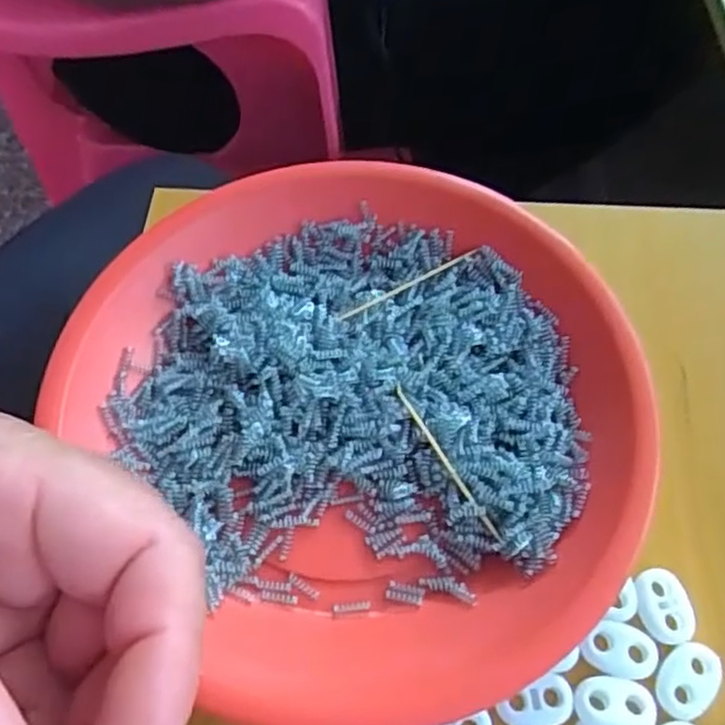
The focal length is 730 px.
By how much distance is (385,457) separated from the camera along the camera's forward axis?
0.24 m

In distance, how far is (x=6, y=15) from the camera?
444 mm

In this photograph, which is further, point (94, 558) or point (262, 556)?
point (262, 556)

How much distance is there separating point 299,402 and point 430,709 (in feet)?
0.34

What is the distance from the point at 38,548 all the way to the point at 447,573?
0.14 m

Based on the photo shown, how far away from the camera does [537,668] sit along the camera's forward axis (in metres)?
0.20

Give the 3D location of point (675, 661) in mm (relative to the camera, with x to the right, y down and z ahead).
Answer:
(93, 89, 217)

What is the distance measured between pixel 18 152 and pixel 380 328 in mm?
998

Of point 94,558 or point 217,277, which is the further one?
point 217,277

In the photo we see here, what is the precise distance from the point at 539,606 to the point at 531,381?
0.245 feet

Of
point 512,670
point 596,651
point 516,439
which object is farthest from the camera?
point 516,439

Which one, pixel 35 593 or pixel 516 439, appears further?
pixel 516 439

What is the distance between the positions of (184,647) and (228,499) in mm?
123

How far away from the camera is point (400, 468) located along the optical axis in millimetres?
243

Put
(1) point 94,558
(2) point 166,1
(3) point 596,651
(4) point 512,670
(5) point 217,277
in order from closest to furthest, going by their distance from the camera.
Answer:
(1) point 94,558 → (4) point 512,670 → (3) point 596,651 → (5) point 217,277 → (2) point 166,1

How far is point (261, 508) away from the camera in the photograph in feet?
0.79

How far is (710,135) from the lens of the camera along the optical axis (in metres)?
0.63

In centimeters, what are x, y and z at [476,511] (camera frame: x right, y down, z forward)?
(3.6, 4.7, 23.2)

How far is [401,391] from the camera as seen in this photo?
24.7cm

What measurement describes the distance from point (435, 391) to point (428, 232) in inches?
2.54

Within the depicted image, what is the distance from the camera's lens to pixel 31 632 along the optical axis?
13.8 centimetres

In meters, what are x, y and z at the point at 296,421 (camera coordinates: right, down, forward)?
(-0.022, 0.020, 0.247)

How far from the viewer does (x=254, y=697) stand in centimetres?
19.8
